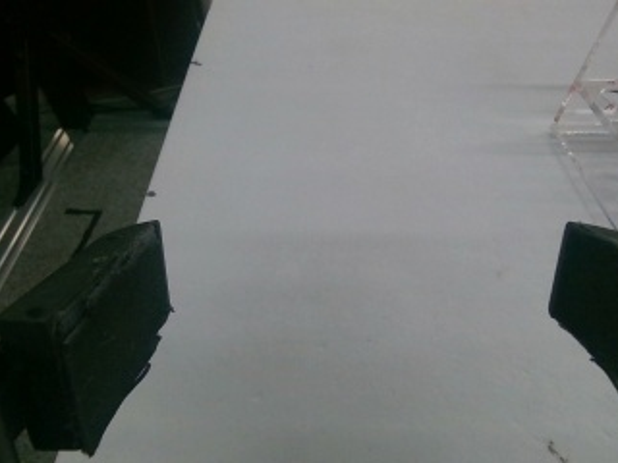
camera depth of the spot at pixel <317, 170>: 21.2 centimeters.
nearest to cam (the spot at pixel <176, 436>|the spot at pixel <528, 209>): The spot at pixel <176, 436>.
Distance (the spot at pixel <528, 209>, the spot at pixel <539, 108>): 8.9 centimeters.
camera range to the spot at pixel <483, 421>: 13.3 centimeters.
